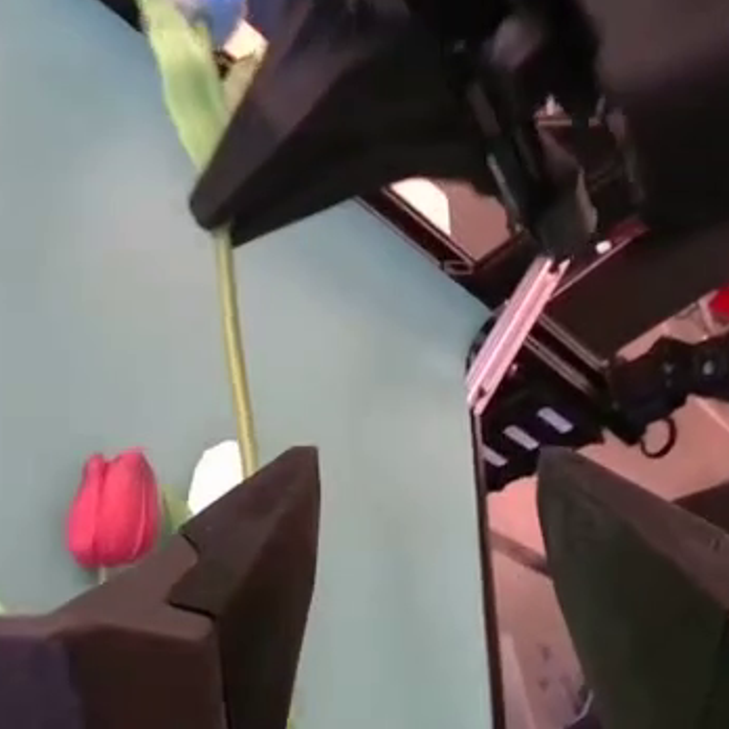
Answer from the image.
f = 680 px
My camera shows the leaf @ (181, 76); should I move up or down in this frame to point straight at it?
up
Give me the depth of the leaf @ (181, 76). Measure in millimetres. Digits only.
180
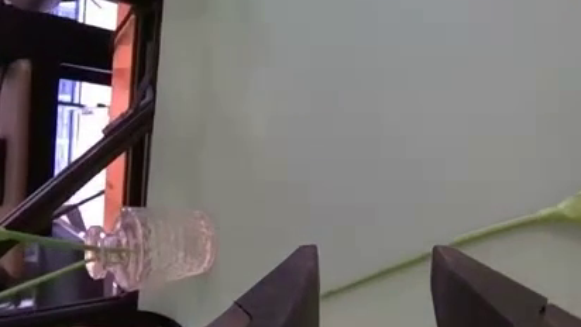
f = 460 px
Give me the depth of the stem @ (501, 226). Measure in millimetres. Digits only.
244
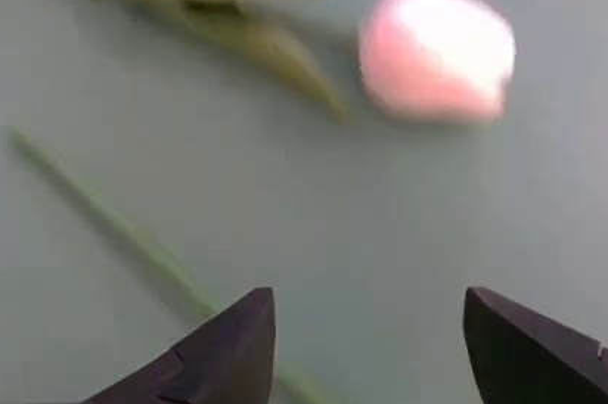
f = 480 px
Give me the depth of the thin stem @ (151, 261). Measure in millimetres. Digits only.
141
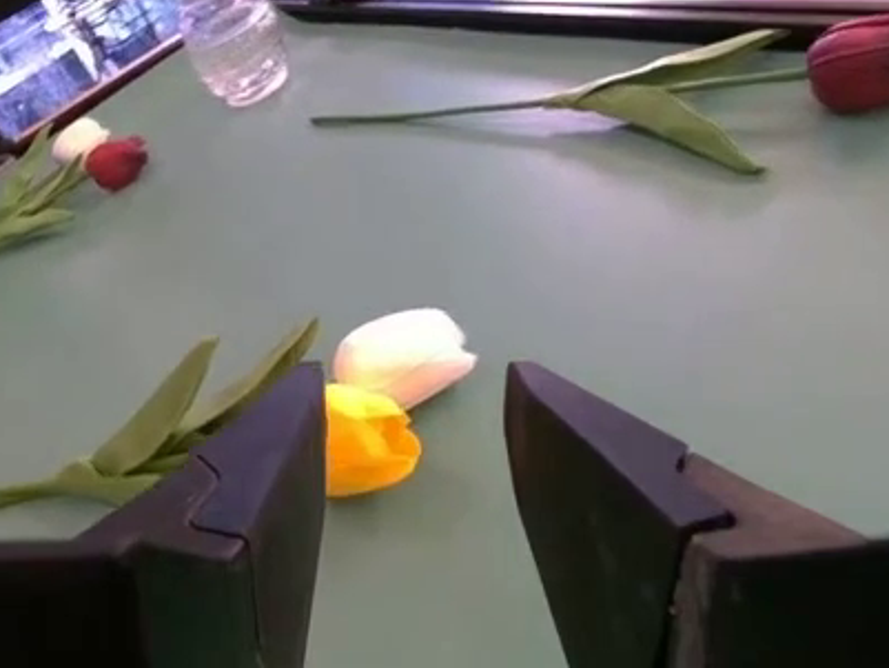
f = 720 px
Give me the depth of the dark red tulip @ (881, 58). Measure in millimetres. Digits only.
255
